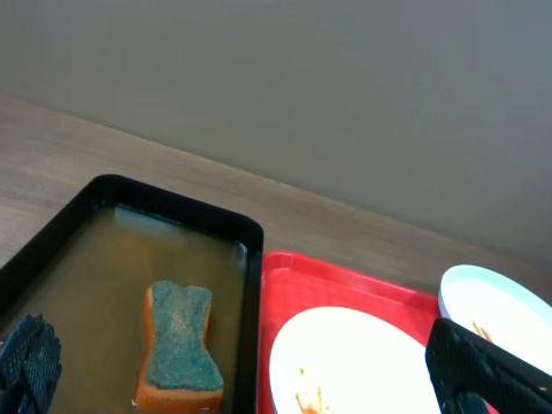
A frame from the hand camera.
Tell me how far into the scene pixel x=476, y=237 sits, measured from the camera. Give it in centimeters.
=> Its depth is about 71.1 cm.
How far are pixel x=542, y=351 and pixel x=309, y=137 from each other, in centimeters?
=> My estimate is 39.8 cm.
i need the depth for pixel x=143, y=355
Give it in centimeters.
=> Estimated at 25.9 cm.
How far back from the lens is pixel x=47, y=122, in centimeters?
=> That's 50.3 cm.
How far away from the viewer does pixel x=542, y=351 sit, in centimeters?
=> It's roughly 45.2 cm from the lens.
Which of pixel x=278, y=260 and pixel x=18, y=74 is at the greater distance from the camera?
=> Pixel x=18, y=74, it's more distant.
Pixel x=309, y=137 — depth, in centimeters?
=> It's about 59.3 cm away.
Give an estimate of the distance between pixel x=18, y=74 and pixel x=278, y=260. Give it in centimeters.
=> Around 46.7 cm.
